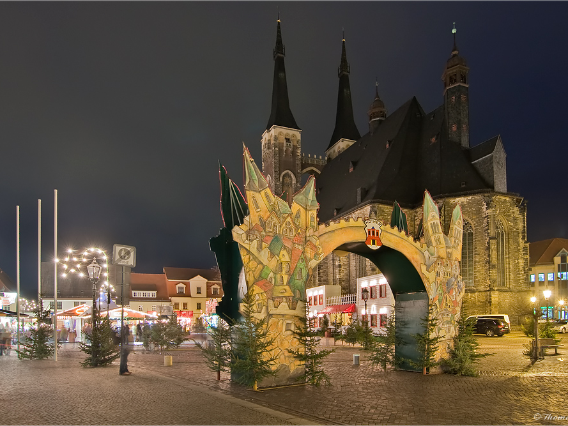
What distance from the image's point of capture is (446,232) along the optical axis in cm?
4216

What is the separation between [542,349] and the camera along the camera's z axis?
59.0 ft

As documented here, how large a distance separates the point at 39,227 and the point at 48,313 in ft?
14.5

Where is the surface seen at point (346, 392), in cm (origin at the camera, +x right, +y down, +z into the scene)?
(141, 405, 1133)

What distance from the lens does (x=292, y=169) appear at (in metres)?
63.2

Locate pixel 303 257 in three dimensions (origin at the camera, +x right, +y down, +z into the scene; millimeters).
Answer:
(491, 1129, 12849)

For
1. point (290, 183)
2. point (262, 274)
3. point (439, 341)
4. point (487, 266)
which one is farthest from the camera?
point (290, 183)

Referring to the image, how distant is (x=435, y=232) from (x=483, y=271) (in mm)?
24958

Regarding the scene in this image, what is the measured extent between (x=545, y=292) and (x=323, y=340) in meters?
12.8

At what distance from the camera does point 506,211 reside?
39.1m

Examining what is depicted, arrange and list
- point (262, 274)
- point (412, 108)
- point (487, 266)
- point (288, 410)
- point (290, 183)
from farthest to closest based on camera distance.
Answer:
point (290, 183) > point (412, 108) > point (487, 266) > point (262, 274) > point (288, 410)

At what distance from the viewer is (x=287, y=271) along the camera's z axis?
41.0ft

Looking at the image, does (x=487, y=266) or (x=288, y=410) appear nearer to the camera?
(x=288, y=410)

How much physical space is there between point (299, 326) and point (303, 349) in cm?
60

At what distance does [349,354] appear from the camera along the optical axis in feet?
74.0

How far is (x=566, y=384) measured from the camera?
11977 millimetres

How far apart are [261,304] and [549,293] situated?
20834 mm

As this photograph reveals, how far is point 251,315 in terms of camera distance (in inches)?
464

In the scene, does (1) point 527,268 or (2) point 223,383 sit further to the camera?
(1) point 527,268

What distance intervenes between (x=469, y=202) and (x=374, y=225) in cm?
2819

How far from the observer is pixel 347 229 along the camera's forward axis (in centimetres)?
1352

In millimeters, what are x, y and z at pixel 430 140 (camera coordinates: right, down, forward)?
(13045, -6463, 44504)

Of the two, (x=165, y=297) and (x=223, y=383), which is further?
(x=165, y=297)
